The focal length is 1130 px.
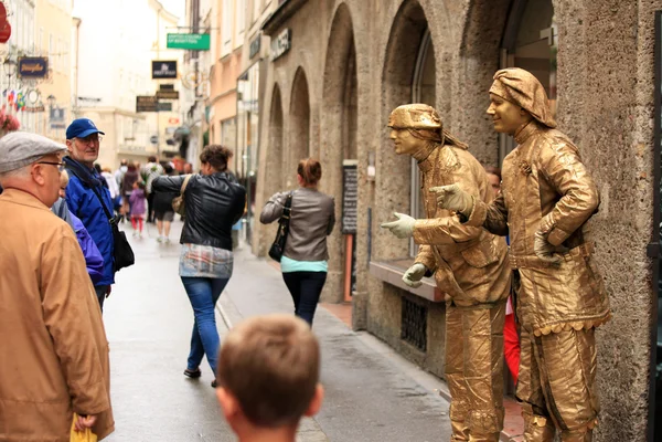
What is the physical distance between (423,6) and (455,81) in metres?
1.12

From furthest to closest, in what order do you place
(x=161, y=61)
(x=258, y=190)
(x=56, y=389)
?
(x=161, y=61) > (x=258, y=190) > (x=56, y=389)

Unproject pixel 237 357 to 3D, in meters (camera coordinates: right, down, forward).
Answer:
(-0.18, 0.26, 2.20)

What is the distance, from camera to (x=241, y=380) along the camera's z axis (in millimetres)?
2205

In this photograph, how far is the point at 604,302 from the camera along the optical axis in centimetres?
518

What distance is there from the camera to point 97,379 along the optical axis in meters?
4.01

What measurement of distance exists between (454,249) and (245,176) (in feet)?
63.7

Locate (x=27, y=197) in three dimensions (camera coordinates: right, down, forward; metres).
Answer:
(-1.12, -0.09, 4.18)

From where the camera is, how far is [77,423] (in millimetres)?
4047

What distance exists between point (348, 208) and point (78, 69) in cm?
6514

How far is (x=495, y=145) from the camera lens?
866 cm

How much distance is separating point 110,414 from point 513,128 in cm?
236

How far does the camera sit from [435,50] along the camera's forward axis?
912 centimetres

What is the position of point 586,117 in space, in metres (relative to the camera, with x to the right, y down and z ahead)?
(1.39, -0.56, 6.16)

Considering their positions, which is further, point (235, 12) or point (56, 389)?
point (235, 12)

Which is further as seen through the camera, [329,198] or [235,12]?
[235,12]

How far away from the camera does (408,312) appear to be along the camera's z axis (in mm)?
10242

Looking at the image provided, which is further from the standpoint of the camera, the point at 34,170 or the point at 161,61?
the point at 161,61

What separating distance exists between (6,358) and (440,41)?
5723 mm

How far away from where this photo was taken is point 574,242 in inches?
201

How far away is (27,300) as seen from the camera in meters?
3.97

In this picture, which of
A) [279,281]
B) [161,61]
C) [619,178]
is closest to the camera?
[619,178]

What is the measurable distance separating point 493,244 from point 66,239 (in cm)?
281
